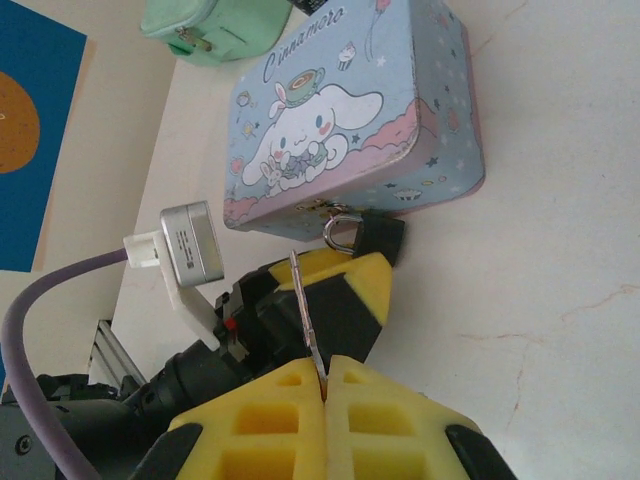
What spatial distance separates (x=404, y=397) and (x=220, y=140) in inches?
18.71

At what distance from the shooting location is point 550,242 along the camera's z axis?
19.6 cm

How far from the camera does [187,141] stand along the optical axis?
22.99 inches

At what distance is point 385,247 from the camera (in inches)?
10.01

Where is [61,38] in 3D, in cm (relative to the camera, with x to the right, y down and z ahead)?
(-41.6, -32.6, 63.2)

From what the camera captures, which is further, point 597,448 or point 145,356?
point 145,356

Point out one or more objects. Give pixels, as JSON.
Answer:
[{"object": "key", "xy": [304, 306]}]

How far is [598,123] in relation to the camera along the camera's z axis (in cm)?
19.0

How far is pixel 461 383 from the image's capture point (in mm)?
217

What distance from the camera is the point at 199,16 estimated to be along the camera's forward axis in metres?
0.395

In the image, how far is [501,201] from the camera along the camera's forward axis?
0.718 feet

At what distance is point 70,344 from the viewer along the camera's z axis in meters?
0.727

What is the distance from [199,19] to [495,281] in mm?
381

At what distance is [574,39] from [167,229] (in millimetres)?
234

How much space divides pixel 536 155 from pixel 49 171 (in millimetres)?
724

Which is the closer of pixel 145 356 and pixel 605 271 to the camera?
pixel 605 271

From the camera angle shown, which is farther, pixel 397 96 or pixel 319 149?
pixel 319 149

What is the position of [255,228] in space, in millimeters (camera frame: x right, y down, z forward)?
(-45, -7, 290)
